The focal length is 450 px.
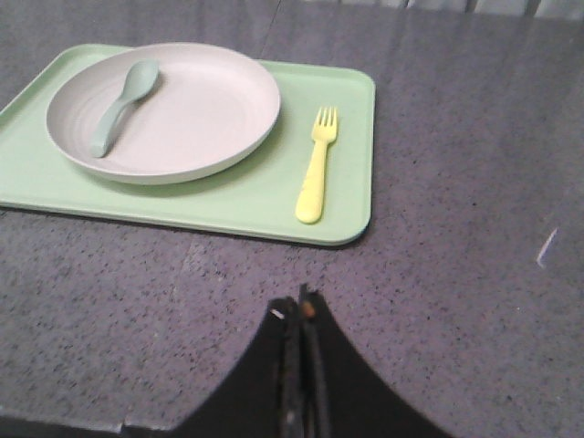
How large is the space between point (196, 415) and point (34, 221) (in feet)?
1.205

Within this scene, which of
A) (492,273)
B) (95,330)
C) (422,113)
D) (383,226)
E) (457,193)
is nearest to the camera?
(95,330)

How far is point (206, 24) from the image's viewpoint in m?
0.641

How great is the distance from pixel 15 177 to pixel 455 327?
0.390 meters

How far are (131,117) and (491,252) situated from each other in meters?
0.370

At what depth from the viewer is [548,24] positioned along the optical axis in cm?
65.6

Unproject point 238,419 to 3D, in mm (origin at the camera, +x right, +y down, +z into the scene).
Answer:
(-7, 30, 65)

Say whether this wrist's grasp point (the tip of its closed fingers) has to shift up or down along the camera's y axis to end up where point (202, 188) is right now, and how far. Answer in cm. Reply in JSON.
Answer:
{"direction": "up", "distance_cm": 5.0}

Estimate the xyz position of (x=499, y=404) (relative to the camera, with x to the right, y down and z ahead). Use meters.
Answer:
(0.128, 0.119, 0.276)

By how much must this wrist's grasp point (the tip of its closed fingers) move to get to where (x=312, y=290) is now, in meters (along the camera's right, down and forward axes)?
(0.014, 0.029, 0.215)

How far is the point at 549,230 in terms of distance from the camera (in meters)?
0.377

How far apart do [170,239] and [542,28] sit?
23.80 inches

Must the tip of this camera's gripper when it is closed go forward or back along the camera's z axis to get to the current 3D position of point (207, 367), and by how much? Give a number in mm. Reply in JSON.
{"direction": "forward", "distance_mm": 173}

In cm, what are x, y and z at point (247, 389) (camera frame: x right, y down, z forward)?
(-0.7, 2.9, 7.3)

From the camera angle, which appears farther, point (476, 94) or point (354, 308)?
point (476, 94)

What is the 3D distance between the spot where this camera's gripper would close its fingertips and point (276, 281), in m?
0.221

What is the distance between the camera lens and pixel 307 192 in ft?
1.286

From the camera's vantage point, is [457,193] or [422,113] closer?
[457,193]

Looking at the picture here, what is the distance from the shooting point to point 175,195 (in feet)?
1.302

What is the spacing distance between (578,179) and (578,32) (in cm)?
34.0

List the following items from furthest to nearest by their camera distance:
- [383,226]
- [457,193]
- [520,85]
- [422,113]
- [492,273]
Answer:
[520,85] > [422,113] > [457,193] > [383,226] > [492,273]

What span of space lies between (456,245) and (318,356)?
0.309 metres

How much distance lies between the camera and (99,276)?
338mm

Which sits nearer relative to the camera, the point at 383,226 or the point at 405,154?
the point at 383,226

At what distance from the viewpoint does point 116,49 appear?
22.07 inches

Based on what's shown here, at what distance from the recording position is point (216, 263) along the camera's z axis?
34.8 cm

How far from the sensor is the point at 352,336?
0.306 metres
